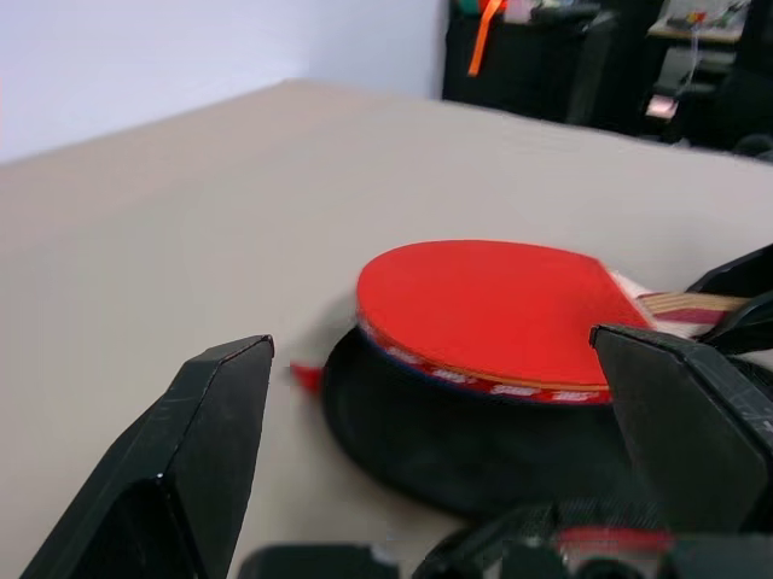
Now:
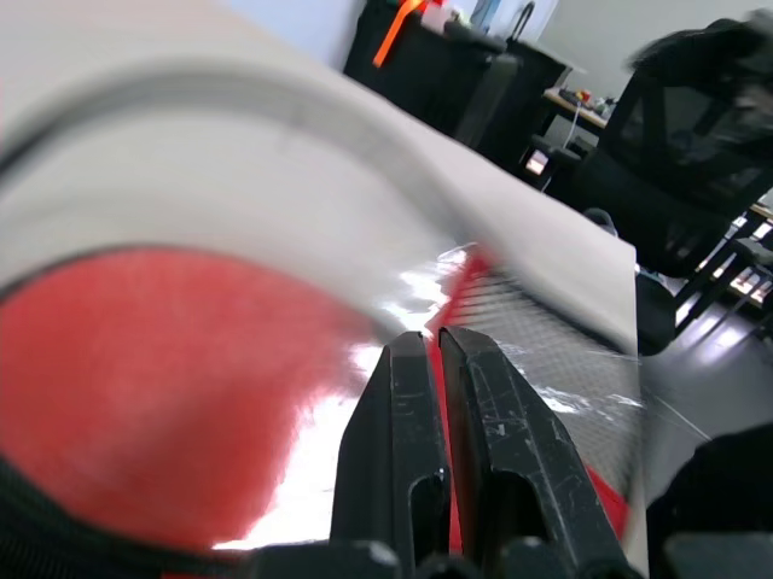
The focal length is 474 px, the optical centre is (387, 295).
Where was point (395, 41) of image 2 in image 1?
[484, 46]
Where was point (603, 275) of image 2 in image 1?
out of view
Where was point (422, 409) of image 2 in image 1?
on the gripper
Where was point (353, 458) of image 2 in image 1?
on the gripper
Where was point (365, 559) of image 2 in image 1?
on the gripper
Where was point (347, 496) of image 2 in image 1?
on the gripper
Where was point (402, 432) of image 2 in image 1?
on the gripper
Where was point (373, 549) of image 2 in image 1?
on the gripper
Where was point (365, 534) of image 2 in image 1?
on the gripper
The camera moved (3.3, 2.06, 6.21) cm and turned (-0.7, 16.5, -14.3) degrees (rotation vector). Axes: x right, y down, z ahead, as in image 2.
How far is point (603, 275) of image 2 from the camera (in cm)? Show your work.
Match in image 1: out of view, so can't triangulate
Depth ≈ 50.6 cm
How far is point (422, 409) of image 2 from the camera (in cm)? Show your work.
Match in image 1: it moves with the camera, so can't triangulate
Depth ≈ 6.9 cm
